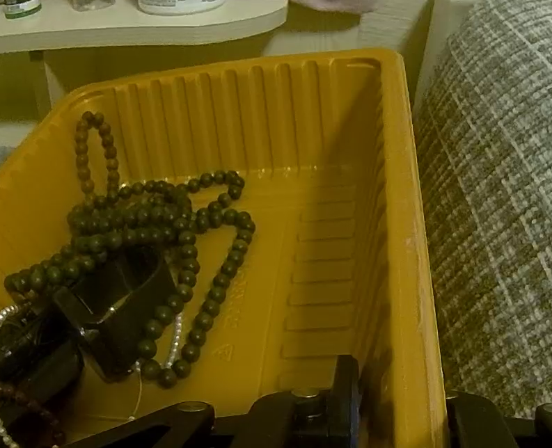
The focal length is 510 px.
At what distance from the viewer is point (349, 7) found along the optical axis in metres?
0.350

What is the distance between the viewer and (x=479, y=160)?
0.208 metres

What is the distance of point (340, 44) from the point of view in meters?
0.389

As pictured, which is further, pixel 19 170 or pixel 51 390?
pixel 19 170

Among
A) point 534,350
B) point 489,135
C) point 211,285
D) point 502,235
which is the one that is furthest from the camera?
point 211,285

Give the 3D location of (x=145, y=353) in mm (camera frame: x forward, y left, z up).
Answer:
(195, 52, -50)

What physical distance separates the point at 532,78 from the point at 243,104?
157mm

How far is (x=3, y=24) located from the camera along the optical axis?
31.8 cm

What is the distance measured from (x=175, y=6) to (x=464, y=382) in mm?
268

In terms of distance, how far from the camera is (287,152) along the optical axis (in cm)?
29.8

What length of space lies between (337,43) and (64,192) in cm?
23.4

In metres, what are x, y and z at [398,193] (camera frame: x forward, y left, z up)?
(0.146, -0.035, 0.009)

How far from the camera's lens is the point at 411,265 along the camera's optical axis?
4.77 inches

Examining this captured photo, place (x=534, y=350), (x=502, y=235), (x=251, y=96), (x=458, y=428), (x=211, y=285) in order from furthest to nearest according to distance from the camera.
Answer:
(x=251, y=96) → (x=211, y=285) → (x=502, y=235) → (x=534, y=350) → (x=458, y=428)

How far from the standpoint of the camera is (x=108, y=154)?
0.994 feet

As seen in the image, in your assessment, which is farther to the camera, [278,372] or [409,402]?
[278,372]

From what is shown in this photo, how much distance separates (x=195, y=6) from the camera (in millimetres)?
305

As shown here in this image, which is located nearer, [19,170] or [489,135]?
[489,135]

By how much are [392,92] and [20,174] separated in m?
0.188

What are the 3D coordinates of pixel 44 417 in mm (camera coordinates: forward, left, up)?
(177, 93, -72)

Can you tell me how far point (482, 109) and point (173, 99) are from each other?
0.172m

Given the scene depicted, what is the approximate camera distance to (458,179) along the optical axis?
0.219 meters

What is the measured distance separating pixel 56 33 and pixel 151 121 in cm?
9.4
